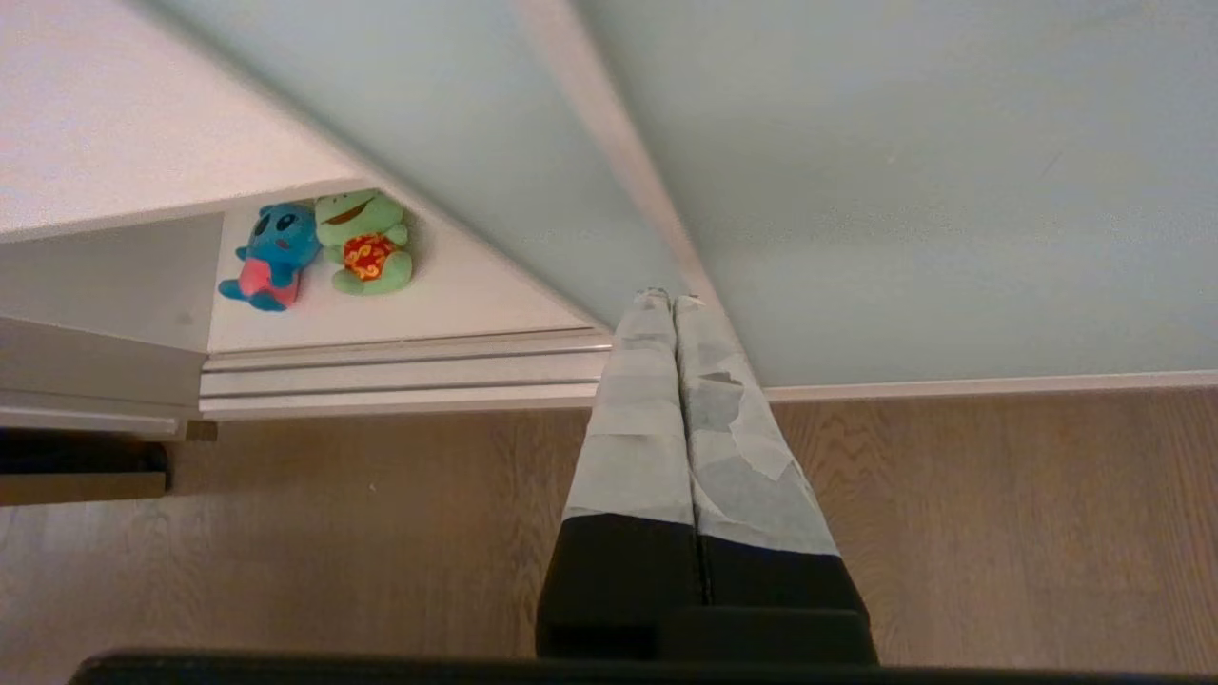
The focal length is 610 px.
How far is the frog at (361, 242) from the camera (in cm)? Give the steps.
Actual size ~ 12.6 cm
Edge pixels: (324, 247), (407, 238)
Size in pixels = sqrt((407 - 324)**2 + (247 - 238)**2) = 83 px
Distance = focal length * actual size / size in pixels = 610 * 12.6 / 83 = 92.6 cm
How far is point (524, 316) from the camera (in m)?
0.882
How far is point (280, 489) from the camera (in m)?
1.024
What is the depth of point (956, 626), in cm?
75.7
